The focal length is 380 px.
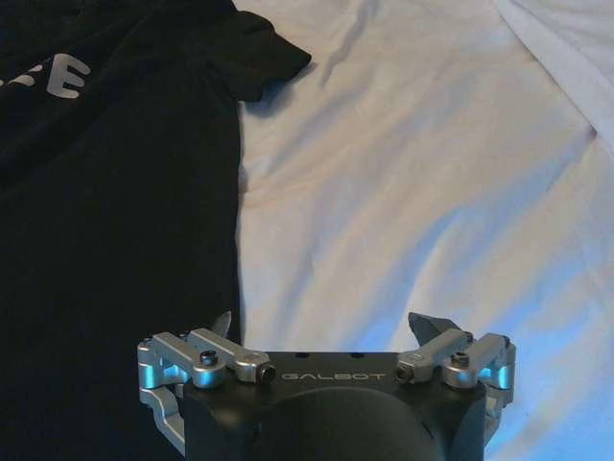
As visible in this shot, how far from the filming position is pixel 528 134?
360 millimetres

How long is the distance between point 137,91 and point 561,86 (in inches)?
17.88

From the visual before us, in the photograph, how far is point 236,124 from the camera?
0.382 metres

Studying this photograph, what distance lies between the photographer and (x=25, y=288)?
10.51 inches

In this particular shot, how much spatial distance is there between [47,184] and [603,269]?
45.4 centimetres

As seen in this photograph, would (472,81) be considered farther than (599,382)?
Yes

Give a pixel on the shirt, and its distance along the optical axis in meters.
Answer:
(116, 173), 0.336 meters

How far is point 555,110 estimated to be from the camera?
14.90 inches

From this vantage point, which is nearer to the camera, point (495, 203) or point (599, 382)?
point (599, 382)

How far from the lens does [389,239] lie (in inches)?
11.63

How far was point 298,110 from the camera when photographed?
0.396 metres

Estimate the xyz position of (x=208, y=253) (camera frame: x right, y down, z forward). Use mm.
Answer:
(-72, 15, 289)

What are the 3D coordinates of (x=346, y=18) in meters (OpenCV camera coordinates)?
(0.061, -0.295, 0.512)

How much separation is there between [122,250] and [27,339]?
0.273 feet

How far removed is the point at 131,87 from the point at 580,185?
0.450 meters

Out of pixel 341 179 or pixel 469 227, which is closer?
pixel 469 227

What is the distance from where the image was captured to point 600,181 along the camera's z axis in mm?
320

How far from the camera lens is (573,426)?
8.83 inches
